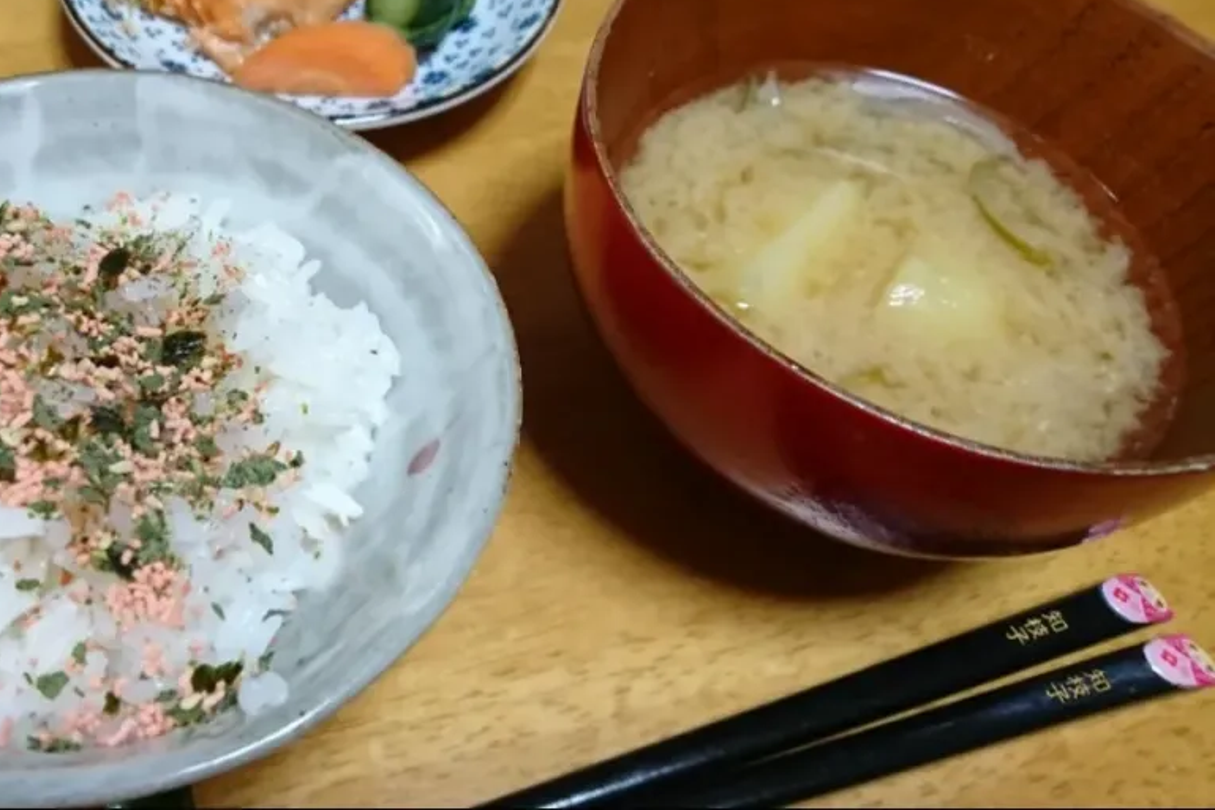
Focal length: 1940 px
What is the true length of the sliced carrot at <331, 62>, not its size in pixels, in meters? 0.037
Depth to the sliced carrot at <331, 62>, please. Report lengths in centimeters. 39.2
